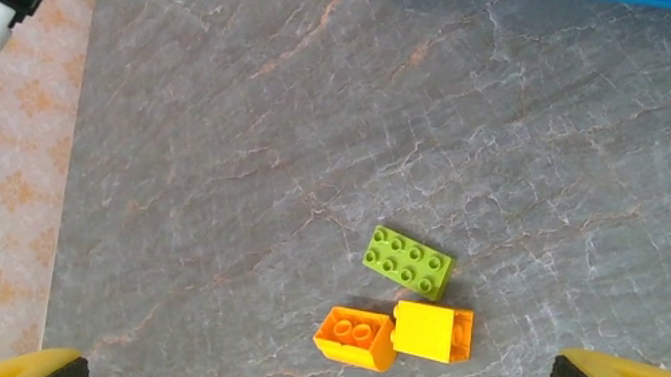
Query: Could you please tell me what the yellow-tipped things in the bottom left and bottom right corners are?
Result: The gripper's fingers
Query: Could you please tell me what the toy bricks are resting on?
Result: A grey marble-patterned surface
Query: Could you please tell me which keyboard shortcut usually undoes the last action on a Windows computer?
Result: Ctrl+Z
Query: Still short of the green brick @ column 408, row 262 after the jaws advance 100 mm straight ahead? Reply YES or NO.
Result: YES
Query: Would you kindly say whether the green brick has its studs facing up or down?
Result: The green brick is upright with its studs facing up.
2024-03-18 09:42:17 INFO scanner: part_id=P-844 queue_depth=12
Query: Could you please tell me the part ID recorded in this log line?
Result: P-844
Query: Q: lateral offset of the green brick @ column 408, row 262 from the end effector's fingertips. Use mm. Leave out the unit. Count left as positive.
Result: -64
